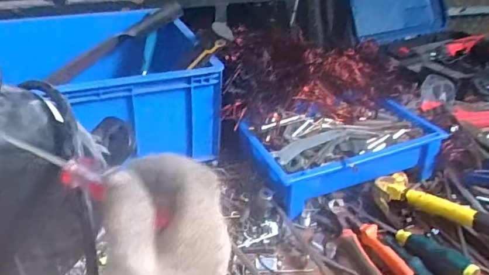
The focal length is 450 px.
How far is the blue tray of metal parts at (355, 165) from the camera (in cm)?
76.7
